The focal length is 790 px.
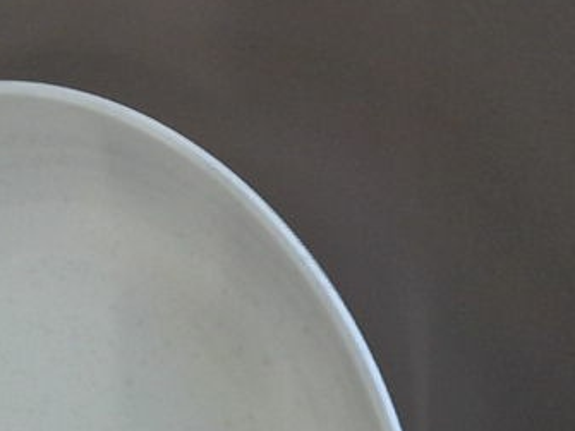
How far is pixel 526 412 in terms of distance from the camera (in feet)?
0.516

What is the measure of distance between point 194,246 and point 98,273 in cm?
2.8

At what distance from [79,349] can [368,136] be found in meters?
0.088

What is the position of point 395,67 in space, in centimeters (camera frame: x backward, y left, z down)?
(-16.4, -2.3, -3.1)

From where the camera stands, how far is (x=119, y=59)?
0.636 feet

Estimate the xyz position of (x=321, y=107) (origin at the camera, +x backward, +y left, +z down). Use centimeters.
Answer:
(-17.2, -0.7, -2.4)

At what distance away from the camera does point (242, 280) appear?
6.86 inches

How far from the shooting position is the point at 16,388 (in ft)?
0.684

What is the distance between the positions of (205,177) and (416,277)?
5.0cm

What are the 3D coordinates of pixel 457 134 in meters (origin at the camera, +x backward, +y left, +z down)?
(-0.160, -0.035, -0.016)

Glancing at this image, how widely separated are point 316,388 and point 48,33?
11.1 centimetres

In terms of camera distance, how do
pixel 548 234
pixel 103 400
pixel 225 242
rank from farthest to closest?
pixel 103 400, pixel 225 242, pixel 548 234

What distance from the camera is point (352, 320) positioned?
0.170 m

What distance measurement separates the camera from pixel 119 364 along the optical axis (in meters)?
0.192

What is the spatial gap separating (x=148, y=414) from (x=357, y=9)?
4.10 inches

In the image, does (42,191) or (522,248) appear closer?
(522,248)

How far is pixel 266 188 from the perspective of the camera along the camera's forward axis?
17.9 cm

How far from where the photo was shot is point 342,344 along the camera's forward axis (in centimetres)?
16.6

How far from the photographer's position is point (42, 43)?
0.203 m

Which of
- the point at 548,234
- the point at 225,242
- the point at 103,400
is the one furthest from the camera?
the point at 103,400

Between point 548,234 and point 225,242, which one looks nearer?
point 548,234

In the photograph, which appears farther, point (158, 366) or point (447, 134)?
point (158, 366)

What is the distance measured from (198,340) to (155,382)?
0.053 ft
